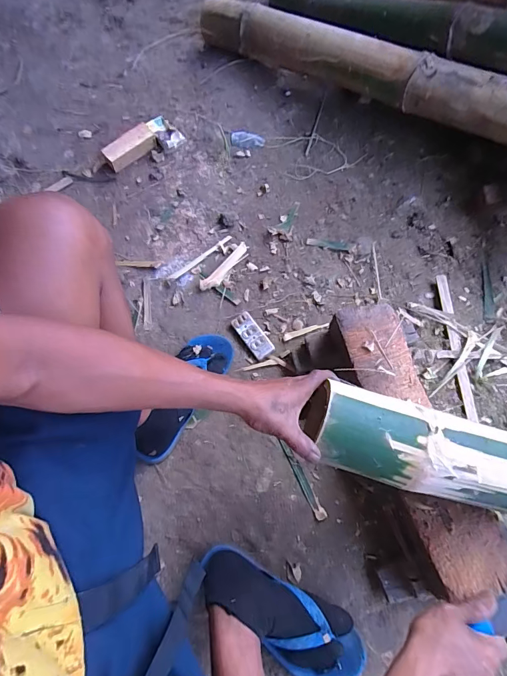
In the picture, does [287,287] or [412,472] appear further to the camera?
[287,287]

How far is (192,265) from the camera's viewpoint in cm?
82.7

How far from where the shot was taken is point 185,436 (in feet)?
2.329

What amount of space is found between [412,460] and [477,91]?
801 millimetres

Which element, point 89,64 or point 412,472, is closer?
point 412,472

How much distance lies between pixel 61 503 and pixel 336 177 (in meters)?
0.884

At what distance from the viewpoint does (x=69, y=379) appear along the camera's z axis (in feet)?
1.056

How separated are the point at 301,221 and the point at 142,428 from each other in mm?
580

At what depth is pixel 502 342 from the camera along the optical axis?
754 mm

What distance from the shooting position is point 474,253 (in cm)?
83.6

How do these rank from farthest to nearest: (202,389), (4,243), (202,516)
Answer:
(202,516) > (202,389) > (4,243)

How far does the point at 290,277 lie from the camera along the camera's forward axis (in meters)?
0.819

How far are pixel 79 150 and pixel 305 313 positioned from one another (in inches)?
28.08

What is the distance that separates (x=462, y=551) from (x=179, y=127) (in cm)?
107.0

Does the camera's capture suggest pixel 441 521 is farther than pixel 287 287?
No

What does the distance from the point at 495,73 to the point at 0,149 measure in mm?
1155

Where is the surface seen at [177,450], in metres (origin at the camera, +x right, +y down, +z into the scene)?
(-0.141, 0.210, 0.700)

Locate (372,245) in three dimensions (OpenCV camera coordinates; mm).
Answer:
(268, -208, 842)

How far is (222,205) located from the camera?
34.92 inches

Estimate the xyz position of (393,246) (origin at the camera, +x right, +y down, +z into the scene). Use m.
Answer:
(0.318, -0.208, 0.848)

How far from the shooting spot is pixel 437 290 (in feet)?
2.569

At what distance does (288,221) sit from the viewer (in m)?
0.880

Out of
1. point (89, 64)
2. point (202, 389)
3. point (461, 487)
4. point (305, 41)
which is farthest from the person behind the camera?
point (89, 64)
